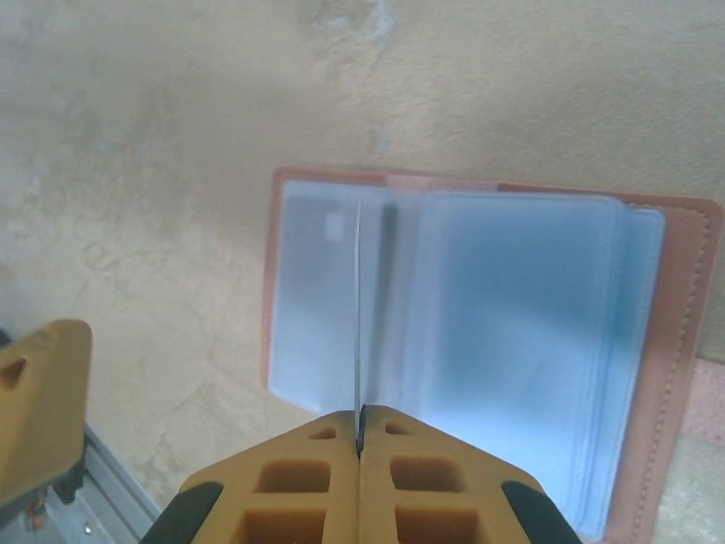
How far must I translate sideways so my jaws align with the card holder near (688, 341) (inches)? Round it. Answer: Approximately 3 in right.
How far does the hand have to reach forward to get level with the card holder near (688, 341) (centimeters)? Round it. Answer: Still 3 cm.
